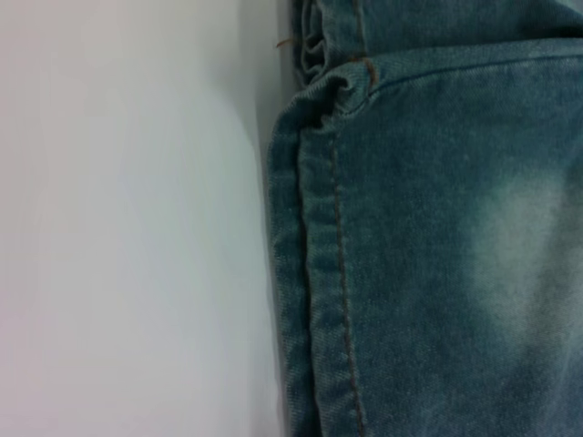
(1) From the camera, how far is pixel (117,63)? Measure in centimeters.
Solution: 17.5 cm.
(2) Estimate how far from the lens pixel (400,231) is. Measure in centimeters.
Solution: 22.6 cm.
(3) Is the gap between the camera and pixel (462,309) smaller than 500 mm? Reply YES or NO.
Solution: YES.
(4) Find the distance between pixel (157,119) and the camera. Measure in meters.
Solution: 0.180 m.
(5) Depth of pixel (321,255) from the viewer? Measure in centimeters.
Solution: 20.5 cm.
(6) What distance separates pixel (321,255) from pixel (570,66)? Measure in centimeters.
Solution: 15.3 cm.
